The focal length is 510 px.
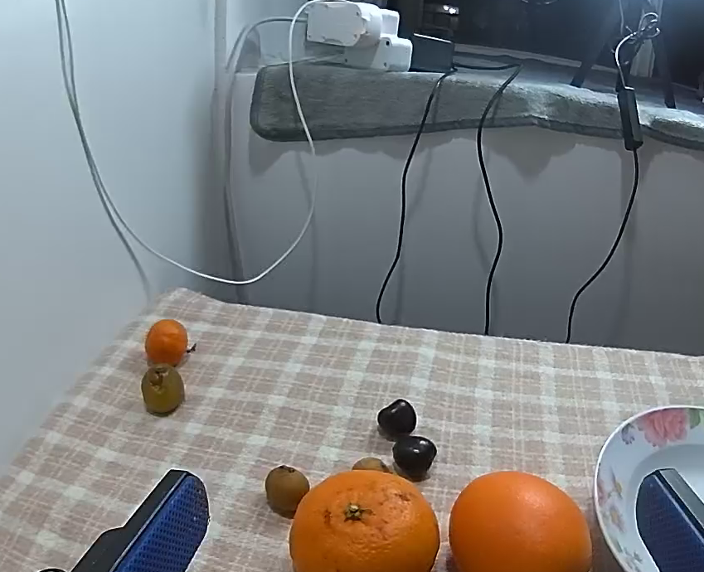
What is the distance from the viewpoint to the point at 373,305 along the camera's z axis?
25.89 inches

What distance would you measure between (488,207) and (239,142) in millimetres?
305

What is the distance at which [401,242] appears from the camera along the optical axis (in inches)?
23.83

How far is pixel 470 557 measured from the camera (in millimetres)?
207

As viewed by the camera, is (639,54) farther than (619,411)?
Yes

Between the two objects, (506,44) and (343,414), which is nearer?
(343,414)

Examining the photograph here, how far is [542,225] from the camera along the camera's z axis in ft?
1.831

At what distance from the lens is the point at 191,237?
0.562 meters

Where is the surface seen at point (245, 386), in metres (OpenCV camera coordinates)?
(-0.082, 0.074, 0.374)

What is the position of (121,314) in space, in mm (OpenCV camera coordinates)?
(-215, 23, 441)

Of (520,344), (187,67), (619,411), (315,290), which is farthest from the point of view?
(315,290)

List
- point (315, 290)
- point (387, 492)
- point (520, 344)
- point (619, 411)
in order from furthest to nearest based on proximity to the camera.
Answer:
point (315, 290), point (520, 344), point (619, 411), point (387, 492)

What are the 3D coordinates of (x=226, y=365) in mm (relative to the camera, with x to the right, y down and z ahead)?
(-101, 61, 397)

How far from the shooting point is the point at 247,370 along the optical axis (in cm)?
39.1

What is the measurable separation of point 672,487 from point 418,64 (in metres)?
0.536

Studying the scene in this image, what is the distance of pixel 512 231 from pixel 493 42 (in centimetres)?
83.9

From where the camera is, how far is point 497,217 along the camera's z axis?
53.2 cm

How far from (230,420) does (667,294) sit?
0.533m

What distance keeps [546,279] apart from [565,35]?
873mm

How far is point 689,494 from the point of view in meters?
0.078

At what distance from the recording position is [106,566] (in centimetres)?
7.0

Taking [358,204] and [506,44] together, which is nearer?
[358,204]

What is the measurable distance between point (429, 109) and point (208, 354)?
334 mm
